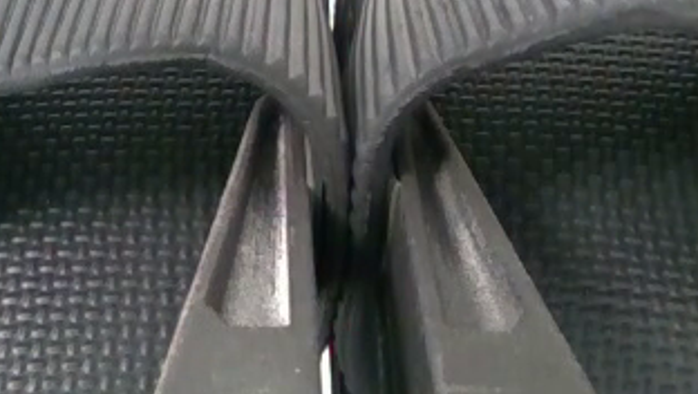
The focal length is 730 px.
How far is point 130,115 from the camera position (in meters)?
0.11

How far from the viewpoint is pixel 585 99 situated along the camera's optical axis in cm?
11.3

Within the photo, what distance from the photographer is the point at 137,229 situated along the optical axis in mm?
102

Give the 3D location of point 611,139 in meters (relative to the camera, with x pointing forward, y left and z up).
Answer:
(0.112, -0.039, 0.009)

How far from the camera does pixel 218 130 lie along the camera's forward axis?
0.11 meters

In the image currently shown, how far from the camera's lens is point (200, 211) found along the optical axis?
4.07 inches

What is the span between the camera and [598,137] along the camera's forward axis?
0.11 meters

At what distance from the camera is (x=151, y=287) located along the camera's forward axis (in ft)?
0.32

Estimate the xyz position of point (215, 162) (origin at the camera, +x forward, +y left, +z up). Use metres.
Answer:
(0.107, 0.020, 0.005)

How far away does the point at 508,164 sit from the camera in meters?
0.11

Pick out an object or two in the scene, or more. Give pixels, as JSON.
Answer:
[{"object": "black slippers", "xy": [316, 32]}]
